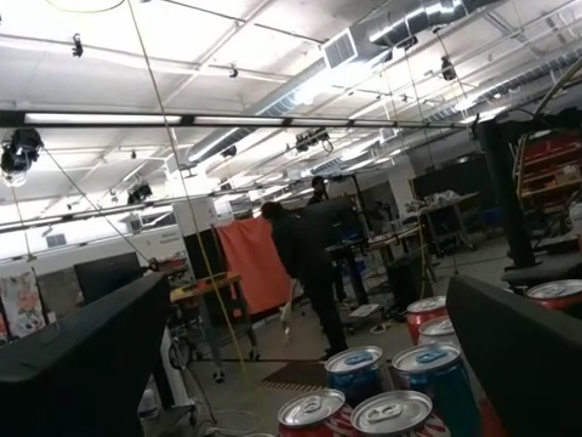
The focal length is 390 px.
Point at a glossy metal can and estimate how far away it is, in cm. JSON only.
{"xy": [428, 365], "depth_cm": 28.4}
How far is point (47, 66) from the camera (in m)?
2.98
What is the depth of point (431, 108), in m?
5.12
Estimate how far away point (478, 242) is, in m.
5.06
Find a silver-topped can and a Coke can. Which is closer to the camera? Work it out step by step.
Silver-topped can: pixel (358, 374), depth ≈ 31.8 cm
Coke can: pixel (393, 414), depth ≈ 25.1 cm
Compare the depths: 25.1 < 31.8
Closer: Coke can
